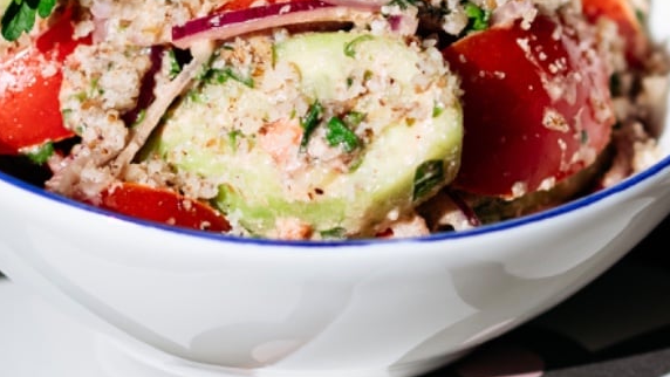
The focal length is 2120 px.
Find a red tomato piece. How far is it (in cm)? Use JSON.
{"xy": [528, 104], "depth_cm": 34.1}
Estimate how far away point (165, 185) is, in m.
0.332
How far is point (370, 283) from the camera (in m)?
0.306
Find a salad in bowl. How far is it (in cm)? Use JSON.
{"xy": [299, 19], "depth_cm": 33.5}
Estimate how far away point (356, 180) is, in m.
0.319
